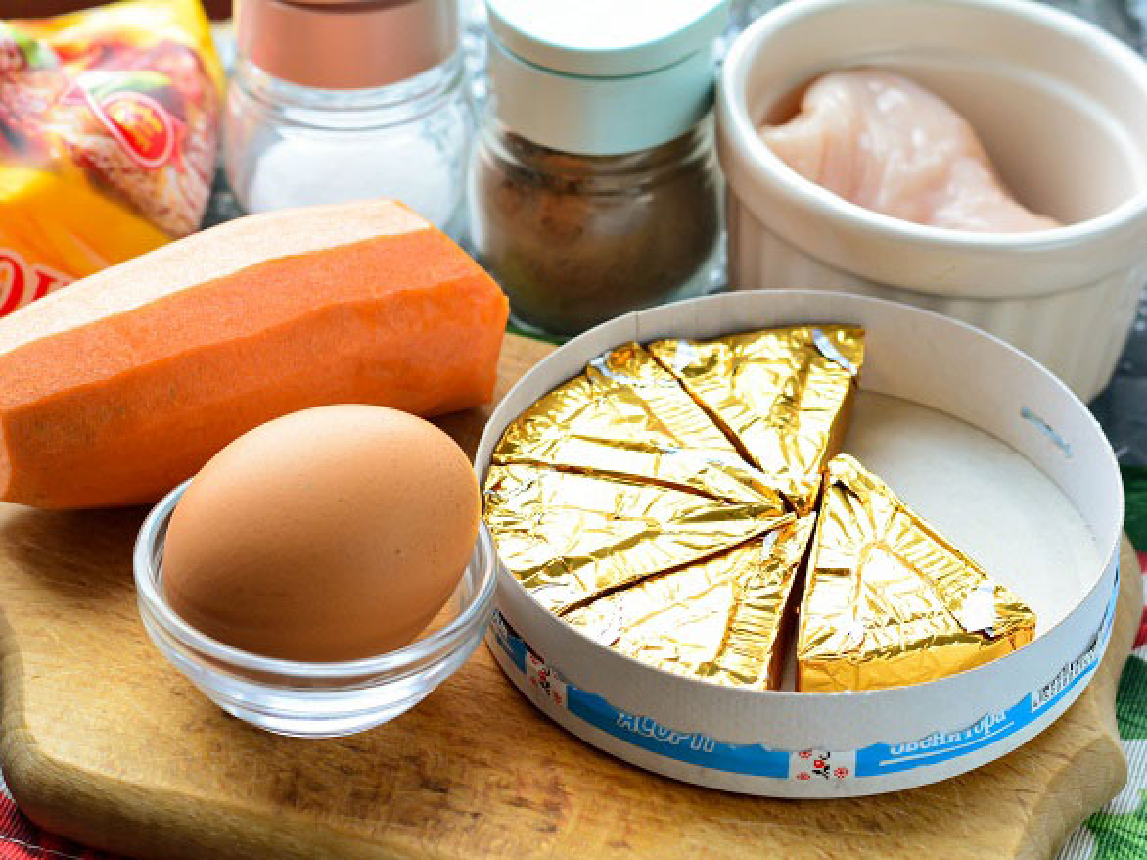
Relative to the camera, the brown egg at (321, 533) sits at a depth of sixteen inches.
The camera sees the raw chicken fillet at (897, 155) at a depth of twenty-one inches.
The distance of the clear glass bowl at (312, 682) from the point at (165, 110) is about seven inches.
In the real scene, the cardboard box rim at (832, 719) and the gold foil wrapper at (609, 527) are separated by two inches, point to point.
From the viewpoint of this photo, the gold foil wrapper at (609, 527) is eighteen inches away.
